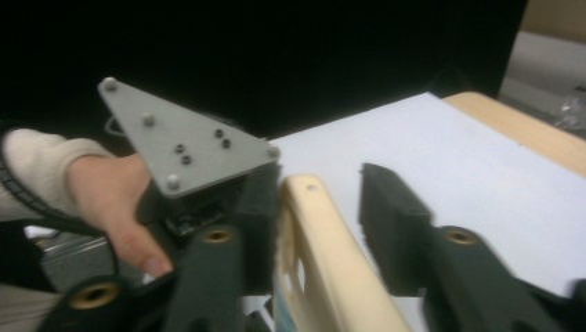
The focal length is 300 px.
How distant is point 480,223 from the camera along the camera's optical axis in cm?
31.0

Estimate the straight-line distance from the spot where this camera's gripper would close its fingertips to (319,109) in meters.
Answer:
0.87

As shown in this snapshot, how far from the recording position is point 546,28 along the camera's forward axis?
148.0 cm

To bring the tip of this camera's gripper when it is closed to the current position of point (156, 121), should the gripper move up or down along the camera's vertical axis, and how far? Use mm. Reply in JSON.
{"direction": "up", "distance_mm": 30}

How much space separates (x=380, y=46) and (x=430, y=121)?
2.135 feet

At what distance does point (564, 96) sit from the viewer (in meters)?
1.63

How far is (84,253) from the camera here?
1427mm

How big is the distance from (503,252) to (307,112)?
71.2 centimetres

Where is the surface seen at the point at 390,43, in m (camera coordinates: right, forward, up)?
(0.343, 1.046, 0.434)

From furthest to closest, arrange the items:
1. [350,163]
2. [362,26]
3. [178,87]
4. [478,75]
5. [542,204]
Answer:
[478,75], [362,26], [178,87], [350,163], [542,204]

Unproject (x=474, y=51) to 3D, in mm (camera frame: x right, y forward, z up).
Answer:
(771, 1258, 490)

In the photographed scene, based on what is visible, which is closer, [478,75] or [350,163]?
[350,163]

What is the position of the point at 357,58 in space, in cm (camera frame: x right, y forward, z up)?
(21.0, 97.2, 35.3)

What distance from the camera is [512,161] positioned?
37.5 cm

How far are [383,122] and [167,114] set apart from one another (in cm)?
40.8

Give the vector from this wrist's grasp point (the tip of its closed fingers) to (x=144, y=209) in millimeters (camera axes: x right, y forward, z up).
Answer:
(-93, 57, -15)

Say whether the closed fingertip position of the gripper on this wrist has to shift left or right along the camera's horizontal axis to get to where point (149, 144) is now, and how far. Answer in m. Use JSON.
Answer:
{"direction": "left", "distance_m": 0.074}

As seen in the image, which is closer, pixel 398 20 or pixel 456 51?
pixel 398 20

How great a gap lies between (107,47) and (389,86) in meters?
0.90

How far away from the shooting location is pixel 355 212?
350 millimetres

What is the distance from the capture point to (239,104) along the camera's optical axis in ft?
2.58

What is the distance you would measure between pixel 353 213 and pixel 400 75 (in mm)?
950

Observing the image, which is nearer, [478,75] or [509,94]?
[478,75]

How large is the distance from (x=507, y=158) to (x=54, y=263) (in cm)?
178.8

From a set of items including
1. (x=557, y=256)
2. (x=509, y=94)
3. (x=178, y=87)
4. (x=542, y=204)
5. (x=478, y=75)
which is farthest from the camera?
(x=509, y=94)

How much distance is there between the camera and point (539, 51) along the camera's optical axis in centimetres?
209.5

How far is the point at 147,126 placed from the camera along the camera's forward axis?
13.9 cm
